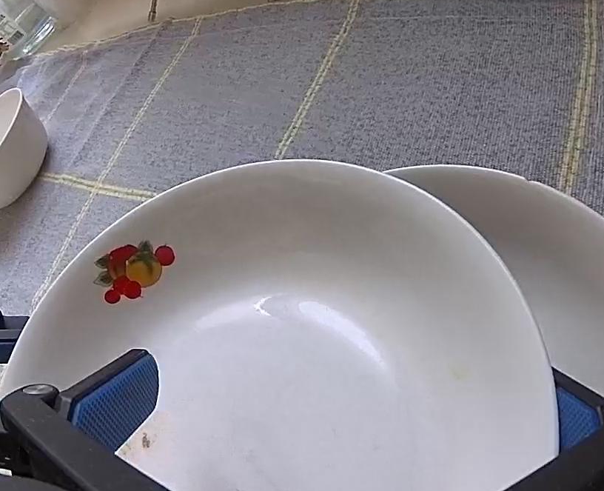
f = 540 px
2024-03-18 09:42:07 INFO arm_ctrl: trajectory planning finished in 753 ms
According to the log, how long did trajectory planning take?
Trajectory planning took 753 ms.
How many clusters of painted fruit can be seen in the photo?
There is one cluster of painted fruit.
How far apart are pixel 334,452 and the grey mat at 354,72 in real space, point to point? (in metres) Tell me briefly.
Best guess: 0.210 metres.
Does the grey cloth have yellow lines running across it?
Yes, it does.
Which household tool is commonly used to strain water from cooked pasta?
A colander is commonly used to drain cooked pasta.
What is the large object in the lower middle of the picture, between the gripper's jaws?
It is a shallow white bowl.
